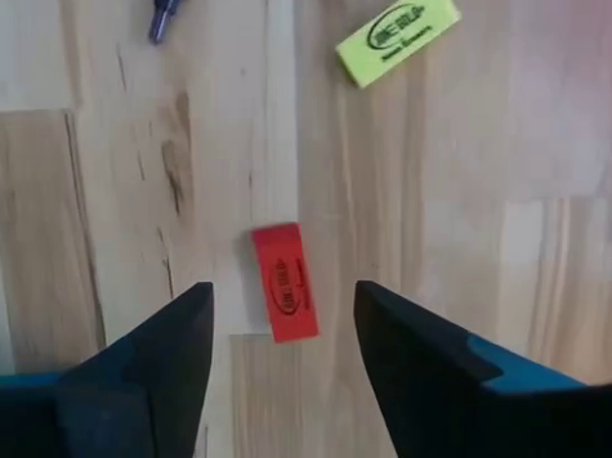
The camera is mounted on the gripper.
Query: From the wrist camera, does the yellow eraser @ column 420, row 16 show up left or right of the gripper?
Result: Right
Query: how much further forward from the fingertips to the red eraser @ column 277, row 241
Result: 69 mm
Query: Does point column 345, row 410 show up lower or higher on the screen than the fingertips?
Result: Lower
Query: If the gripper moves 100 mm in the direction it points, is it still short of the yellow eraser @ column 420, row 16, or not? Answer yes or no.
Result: No
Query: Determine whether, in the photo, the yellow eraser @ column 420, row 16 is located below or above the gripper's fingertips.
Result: Above
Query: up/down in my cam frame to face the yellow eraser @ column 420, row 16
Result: Up
